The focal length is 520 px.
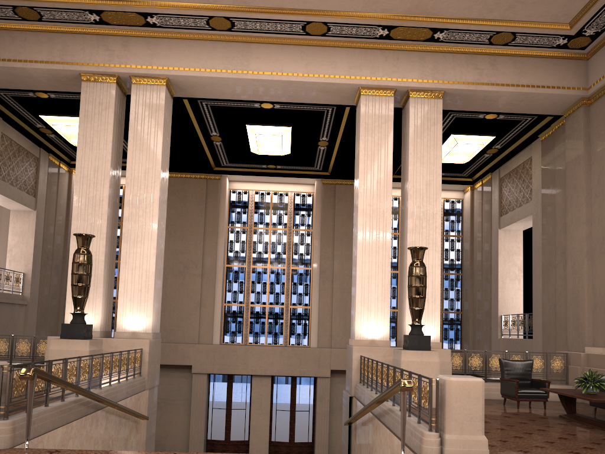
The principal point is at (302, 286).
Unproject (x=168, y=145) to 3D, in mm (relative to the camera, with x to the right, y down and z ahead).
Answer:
(-2887, -3055, 11231)

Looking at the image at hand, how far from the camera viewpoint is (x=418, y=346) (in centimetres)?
904

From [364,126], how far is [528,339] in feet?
23.5

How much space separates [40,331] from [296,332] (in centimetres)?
798

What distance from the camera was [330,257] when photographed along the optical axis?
17.4 metres

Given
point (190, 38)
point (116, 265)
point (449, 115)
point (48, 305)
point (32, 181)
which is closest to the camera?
point (190, 38)

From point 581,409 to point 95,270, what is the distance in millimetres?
9528

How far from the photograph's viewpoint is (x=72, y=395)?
28.3 ft

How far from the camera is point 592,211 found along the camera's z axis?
1084cm

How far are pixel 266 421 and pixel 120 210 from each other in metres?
8.69

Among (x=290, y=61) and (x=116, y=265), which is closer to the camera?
(x=290, y=61)

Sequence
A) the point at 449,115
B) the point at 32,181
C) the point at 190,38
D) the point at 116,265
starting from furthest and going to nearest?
the point at 116,265, the point at 32,181, the point at 449,115, the point at 190,38

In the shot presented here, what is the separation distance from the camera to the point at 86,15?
401 inches

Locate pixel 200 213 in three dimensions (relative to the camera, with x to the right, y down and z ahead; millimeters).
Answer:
(-3396, -2454, 17345)

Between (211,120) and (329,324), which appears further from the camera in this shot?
(329,324)

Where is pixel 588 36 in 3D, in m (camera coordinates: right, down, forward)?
(5.66, -4.96, 10.32)

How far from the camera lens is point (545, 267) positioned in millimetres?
12739

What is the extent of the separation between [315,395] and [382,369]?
958 cm

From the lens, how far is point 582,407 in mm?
9527

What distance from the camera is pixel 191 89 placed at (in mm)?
11269

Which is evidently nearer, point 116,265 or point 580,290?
point 580,290

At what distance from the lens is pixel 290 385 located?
56.2 ft

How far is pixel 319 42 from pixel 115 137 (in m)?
4.68
